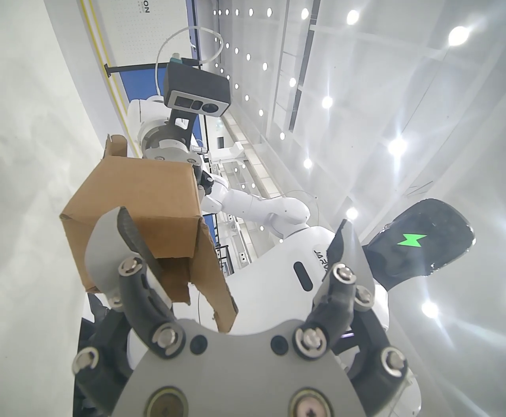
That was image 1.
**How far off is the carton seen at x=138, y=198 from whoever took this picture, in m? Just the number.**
0.13

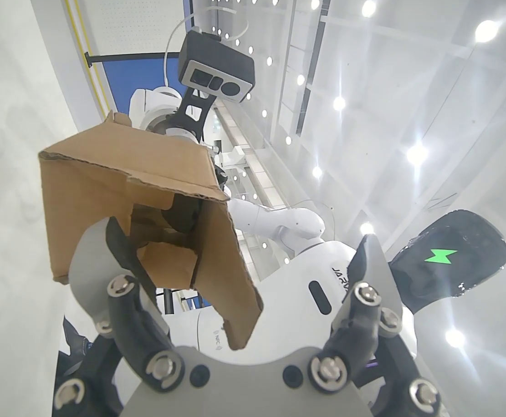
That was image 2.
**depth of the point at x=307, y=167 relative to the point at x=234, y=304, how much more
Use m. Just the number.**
5.59

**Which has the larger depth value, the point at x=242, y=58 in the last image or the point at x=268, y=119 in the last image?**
point at x=268, y=119 in the last image

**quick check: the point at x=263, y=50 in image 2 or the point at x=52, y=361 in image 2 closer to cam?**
point at x=52, y=361 in image 2

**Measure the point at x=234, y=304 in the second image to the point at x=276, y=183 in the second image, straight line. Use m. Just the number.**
6.60

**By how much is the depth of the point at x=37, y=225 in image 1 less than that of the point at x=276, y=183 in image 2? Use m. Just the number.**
6.36

